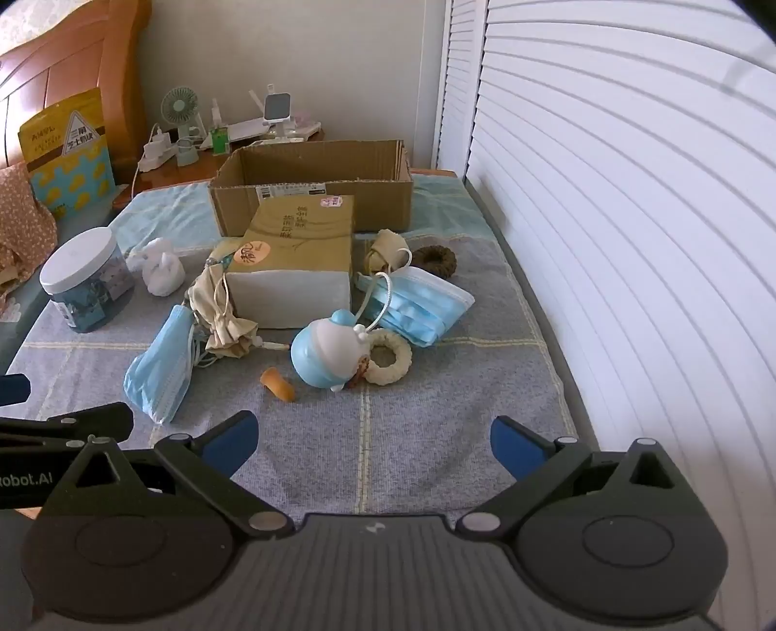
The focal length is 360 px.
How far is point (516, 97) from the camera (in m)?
0.336
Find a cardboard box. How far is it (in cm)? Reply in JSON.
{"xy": [370, 172], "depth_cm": 46.5}
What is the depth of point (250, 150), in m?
0.430
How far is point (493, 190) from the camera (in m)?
0.449
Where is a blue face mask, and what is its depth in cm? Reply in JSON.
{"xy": [157, 377], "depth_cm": 22.4}
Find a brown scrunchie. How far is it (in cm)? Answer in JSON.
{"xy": [437, 259], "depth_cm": 33.1}
